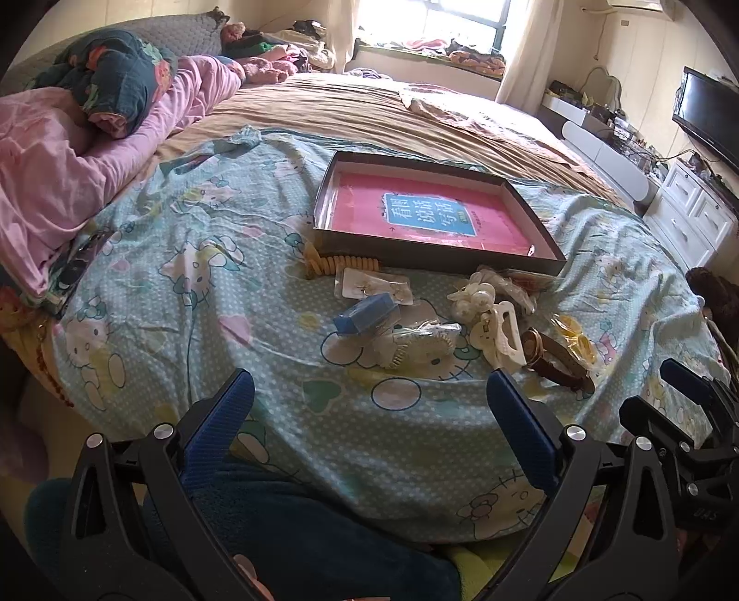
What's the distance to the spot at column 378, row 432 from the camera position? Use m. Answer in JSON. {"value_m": 0.192}
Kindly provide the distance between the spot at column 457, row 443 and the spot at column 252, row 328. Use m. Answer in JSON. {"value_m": 0.190}
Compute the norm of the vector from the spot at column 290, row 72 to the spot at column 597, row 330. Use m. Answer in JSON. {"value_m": 1.846}
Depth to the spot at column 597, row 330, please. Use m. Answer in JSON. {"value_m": 0.272}
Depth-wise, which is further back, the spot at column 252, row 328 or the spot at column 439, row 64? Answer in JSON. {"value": "spot at column 439, row 64"}
